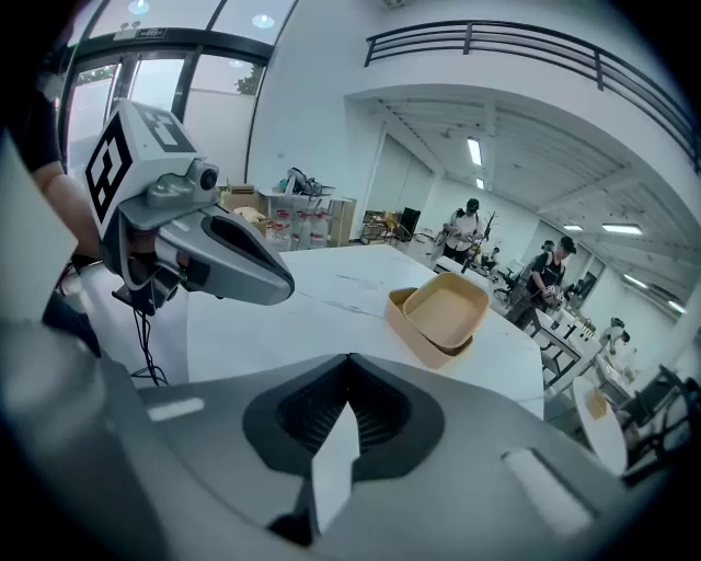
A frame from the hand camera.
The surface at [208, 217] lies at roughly 0.11 m from the camera.
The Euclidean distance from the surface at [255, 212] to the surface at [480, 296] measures 1.87 m.
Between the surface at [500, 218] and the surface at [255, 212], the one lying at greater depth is the surface at [500, 218].
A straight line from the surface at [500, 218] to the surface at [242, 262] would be 6.58 m long.
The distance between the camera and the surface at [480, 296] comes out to 0.28 m.
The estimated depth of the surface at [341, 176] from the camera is 2.72 m.
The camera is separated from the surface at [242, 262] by 0.11 m.
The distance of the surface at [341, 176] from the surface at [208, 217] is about 3.14 m.
